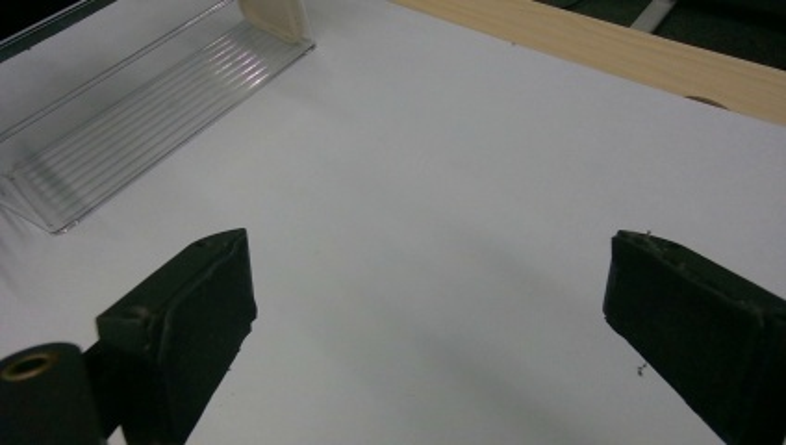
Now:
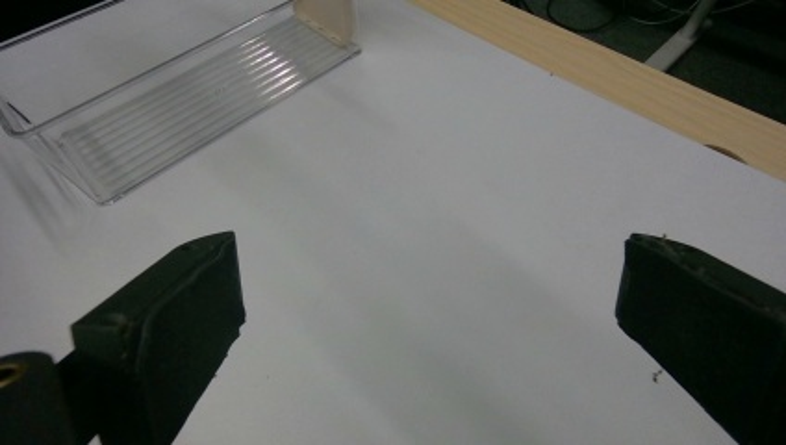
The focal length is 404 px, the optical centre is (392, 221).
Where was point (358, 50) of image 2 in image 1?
[312, 46]
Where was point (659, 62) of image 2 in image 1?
[641, 26]
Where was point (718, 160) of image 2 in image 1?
[697, 110]
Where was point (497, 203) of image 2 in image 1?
[466, 182]
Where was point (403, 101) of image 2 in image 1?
[361, 90]
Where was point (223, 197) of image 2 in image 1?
[180, 211]
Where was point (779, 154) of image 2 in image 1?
[764, 97]
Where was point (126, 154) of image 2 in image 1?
[80, 180]
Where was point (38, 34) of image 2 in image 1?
out of view
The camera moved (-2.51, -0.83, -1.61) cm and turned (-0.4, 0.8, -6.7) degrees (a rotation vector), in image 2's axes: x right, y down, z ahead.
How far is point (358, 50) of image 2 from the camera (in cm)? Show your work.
Match in image 1: (312, 46)
Lens distortion: small
Without the rotation = (312, 46) rotated by (0.4, -0.8, 6.7) degrees = (327, 34)
Shift in x = 327 - 358 = -31 px
Pixels from centre = 327 - 392 = -65 px
Depth = (focal length * move right - pixels from centre * move ahead) / shift = (404 * (-2.51) - (-65) * (-1.61)) / (-31) = (-1014.04 - 104.65) / (-31) = -1118.69 / (-31) = 36.1 cm
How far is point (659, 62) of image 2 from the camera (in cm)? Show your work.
Match in image 1: (641, 26)
Lens distortion: small
Without the rotation = (641, 26) rotated by (0.4, -0.8, 6.7) degrees = (655, 54)
Shift in y = 54 - 62 = -8 px, too small to triangulate
Depth by eye: about 126.2 cm
